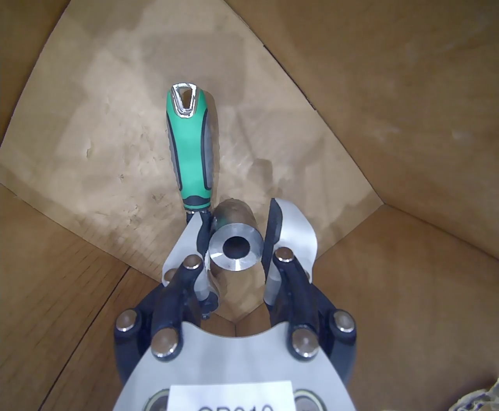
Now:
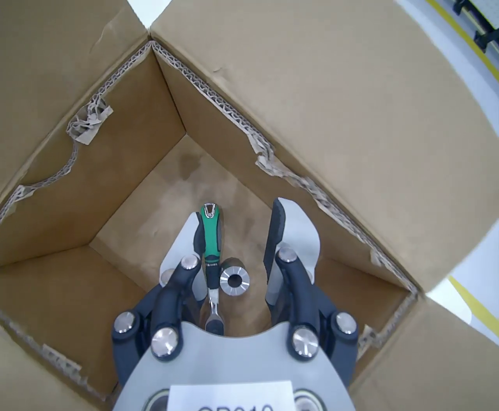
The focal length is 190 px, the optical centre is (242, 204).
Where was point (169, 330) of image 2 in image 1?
on the gripper
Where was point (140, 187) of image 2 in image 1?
[41, 56]
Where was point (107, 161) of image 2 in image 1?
out of view
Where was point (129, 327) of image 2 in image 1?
on the gripper
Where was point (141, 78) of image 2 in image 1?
out of view
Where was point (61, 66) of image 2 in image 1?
out of view
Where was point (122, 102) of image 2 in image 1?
out of view
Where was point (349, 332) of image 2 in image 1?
on the gripper
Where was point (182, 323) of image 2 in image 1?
on the gripper
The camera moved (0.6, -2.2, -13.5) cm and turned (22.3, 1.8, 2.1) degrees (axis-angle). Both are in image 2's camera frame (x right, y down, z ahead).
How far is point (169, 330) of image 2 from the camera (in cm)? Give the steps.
In image 1: it moves with the camera, so can't triangulate
Estimated depth ≈ 6.1 cm
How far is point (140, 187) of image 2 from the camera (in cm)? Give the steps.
In image 1: (41, 56)
Lens distortion: too large to triangulate
Estimated depth ≈ 27.1 cm
